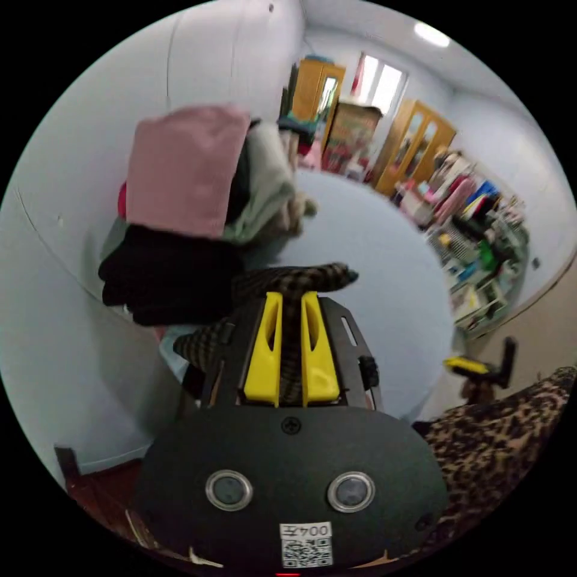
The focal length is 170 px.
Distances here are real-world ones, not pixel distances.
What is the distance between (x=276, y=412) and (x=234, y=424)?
1.5cm

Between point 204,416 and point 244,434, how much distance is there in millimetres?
16

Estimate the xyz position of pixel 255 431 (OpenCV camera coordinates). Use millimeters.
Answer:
(-11, 45, 44)

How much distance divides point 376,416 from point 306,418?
2.6 cm

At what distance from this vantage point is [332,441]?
4.1cm

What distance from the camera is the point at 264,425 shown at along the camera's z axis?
46 mm

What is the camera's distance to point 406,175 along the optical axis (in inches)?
102.04

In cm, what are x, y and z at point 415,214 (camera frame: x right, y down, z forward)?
(220.9, -139.4, 229.9)

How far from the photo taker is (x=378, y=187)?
3015mm

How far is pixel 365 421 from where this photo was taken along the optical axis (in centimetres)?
4.6

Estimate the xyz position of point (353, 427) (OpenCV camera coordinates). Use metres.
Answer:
(0.022, 0.045, 0.044)

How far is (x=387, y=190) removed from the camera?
3.003 m

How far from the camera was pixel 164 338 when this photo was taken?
0.376m

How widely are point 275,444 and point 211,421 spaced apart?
0.077 feet

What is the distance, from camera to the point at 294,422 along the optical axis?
0.048m

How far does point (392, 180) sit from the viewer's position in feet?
9.135
